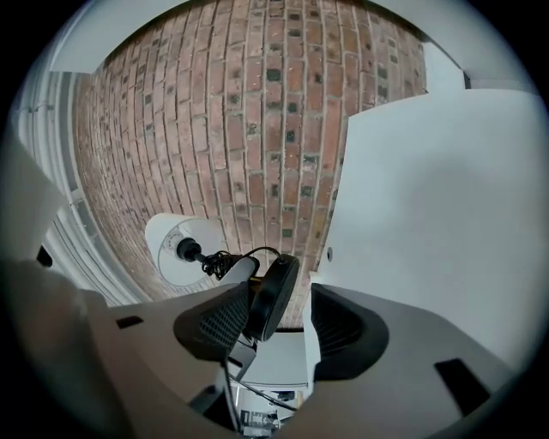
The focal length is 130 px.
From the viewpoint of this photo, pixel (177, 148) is 358mm away.
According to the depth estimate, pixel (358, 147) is 289mm from the camera.
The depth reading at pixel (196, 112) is 304mm.
